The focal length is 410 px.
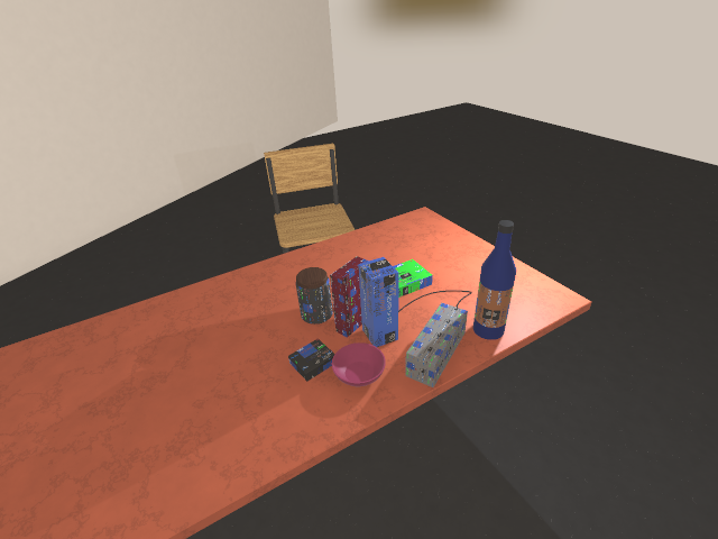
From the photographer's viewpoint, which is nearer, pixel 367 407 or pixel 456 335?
pixel 367 407

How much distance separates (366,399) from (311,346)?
0.621 ft

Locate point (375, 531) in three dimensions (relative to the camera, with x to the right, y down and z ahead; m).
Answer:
(0.059, 0.947, 1.498)

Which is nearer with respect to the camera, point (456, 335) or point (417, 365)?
point (417, 365)

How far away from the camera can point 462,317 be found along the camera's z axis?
0.975m

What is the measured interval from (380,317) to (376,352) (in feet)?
0.265

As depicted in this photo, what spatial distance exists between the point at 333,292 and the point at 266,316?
250mm

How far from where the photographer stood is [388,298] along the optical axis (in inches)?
37.06

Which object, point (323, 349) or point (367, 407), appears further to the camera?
point (323, 349)

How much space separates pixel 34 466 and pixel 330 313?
2.222 ft

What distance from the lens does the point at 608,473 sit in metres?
1.629

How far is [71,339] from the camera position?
3.580 ft

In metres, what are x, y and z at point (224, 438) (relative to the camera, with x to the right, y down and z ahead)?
(-0.267, 0.336, 0.826)

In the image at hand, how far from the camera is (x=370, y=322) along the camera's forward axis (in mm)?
983

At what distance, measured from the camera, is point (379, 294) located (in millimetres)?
924

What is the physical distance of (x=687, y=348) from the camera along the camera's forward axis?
7.012 feet

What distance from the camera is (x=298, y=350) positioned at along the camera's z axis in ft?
3.209

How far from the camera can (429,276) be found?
118.5 centimetres

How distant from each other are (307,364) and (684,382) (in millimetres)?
1977

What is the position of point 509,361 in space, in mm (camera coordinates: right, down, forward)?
(775, 469, 2129)

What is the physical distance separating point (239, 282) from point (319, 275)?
0.346 m
